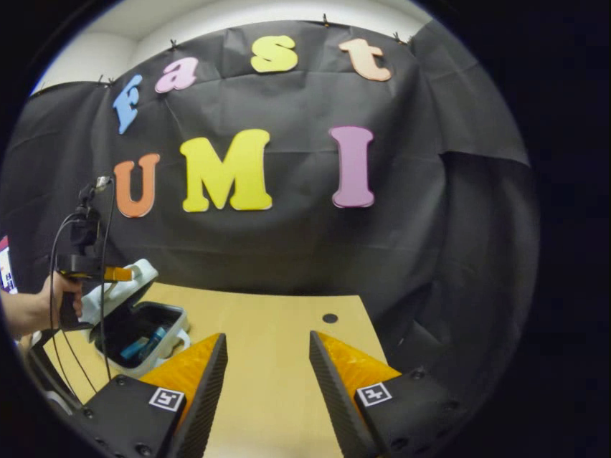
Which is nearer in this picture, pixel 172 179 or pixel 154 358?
pixel 154 358

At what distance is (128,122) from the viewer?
706mm

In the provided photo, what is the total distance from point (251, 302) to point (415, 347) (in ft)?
2.77

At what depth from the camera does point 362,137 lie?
0.77 meters

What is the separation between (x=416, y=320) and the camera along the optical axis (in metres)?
0.95

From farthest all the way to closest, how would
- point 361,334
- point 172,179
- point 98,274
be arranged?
point 172,179 → point 361,334 → point 98,274

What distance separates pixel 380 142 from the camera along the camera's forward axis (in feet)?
2.57

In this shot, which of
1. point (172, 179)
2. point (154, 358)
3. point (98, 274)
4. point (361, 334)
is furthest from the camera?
point (172, 179)

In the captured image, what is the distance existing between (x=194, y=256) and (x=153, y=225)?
0.25m

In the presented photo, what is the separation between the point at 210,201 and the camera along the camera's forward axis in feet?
2.70

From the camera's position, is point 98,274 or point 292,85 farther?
point 292,85

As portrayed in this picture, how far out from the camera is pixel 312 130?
77.2 centimetres

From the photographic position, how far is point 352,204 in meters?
0.81

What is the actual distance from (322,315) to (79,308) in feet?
2.26

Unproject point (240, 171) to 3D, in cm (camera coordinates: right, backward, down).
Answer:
(-22.0, -79.5, -23.7)

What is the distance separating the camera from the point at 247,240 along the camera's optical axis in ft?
2.73

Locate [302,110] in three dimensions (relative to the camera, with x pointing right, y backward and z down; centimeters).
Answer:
(1.4, -76.1, -49.2)

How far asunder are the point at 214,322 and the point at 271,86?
98.7 centimetres

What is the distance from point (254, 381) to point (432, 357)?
0.86 metres

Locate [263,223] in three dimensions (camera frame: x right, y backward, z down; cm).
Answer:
(-14.5, -81.8, -2.2)

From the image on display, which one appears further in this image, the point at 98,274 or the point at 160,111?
the point at 160,111

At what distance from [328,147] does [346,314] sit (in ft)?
2.12

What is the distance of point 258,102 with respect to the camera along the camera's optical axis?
0.75 meters
